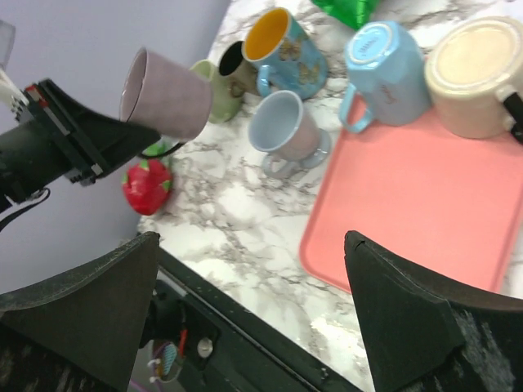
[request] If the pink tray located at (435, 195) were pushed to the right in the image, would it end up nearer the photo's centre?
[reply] no
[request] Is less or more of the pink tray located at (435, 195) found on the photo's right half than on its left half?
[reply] more
